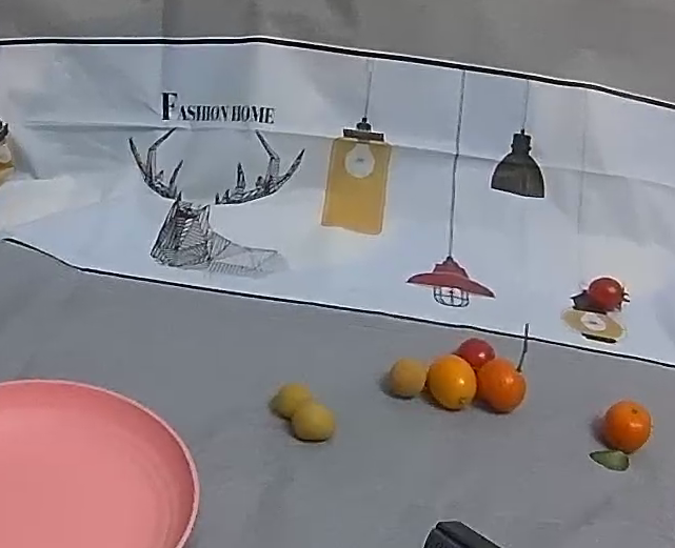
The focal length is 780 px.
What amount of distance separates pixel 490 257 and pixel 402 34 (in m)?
0.234

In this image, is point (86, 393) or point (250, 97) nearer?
point (86, 393)

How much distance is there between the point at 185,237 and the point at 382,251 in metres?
0.187

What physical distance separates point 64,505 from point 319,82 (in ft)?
1.618

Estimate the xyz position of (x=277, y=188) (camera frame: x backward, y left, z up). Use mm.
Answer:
(-793, 59, 86)

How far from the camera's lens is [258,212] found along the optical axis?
2.535ft

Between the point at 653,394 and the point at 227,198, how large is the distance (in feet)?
1.453

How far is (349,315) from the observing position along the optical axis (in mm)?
670

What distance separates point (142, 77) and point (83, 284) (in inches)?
9.61

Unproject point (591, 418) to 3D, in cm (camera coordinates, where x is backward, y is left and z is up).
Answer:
(-59.1, -20.2, -10.7)

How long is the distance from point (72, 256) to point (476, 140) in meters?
0.420

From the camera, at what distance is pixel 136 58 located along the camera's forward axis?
764mm

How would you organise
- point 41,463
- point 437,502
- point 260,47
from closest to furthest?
1. point 41,463
2. point 437,502
3. point 260,47

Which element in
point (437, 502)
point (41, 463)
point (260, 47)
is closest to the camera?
point (41, 463)

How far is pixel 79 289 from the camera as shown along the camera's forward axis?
2.116 ft

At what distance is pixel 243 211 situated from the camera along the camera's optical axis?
772 millimetres

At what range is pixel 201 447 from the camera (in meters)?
0.511

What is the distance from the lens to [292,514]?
0.470 meters

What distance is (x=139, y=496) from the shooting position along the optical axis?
0.450 meters

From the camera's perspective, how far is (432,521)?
0.481 meters

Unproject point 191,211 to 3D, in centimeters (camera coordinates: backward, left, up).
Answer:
(-76.2, 14.2, 6.1)

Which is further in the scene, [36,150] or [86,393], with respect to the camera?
[36,150]
